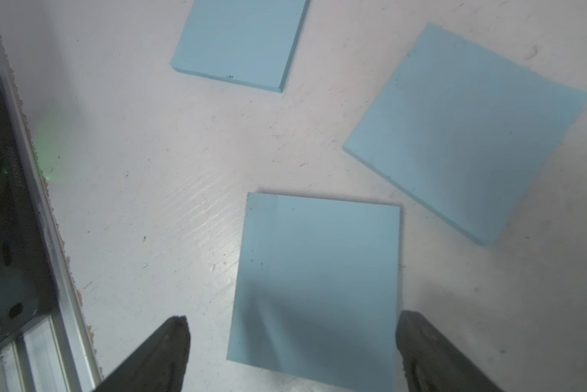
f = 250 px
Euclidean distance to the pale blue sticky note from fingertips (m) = 0.037
